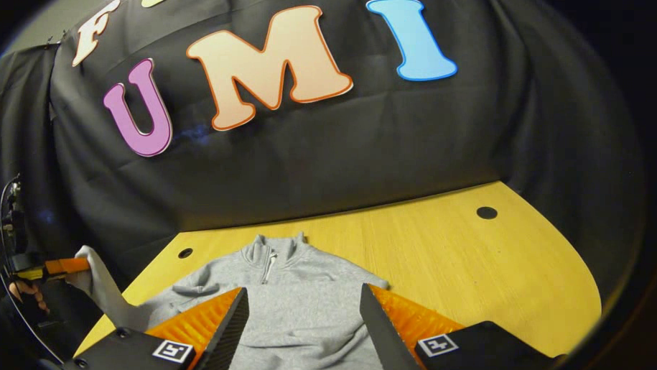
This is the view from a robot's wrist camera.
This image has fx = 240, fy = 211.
<question>what depth is the spot at (355, 179) at
Options: 36.4 cm | 59.6 cm | 22.2 cm | 97.6 cm</question>
<answer>59.6 cm</answer>
<question>Depth comparison between the spot at (200, 209) and the spot at (381, 49): which is farther?
Options: the spot at (200, 209) | the spot at (381, 49)</question>
<answer>the spot at (200, 209)</answer>
<question>How much is the distance from the spot at (381, 49) to the spot at (355, 108)?
Options: 46.7 cm | 30.1 cm | 19.5 cm</question>
<answer>19.5 cm</answer>
